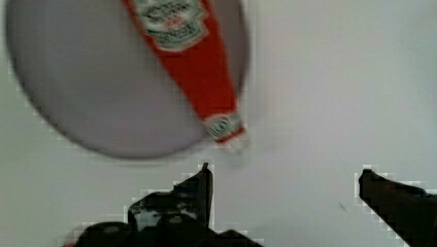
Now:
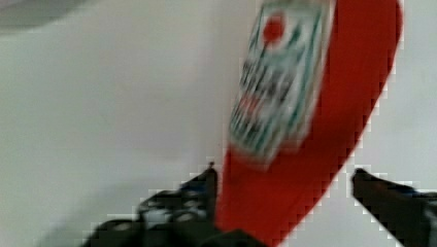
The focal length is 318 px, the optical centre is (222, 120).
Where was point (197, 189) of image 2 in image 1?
on the gripper
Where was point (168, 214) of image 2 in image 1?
on the gripper
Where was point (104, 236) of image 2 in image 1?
on the gripper
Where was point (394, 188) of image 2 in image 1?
on the gripper
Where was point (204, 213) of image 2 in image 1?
on the gripper
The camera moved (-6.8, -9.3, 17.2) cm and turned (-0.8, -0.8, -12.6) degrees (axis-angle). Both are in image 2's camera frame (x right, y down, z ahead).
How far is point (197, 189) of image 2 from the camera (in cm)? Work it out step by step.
Match in image 1: it moves with the camera, so can't triangulate
Depth by eye ~ 13.0 cm
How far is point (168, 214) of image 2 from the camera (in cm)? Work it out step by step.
Match in image 1: it moves with the camera, so can't triangulate
Depth by eye ~ 10.8 cm
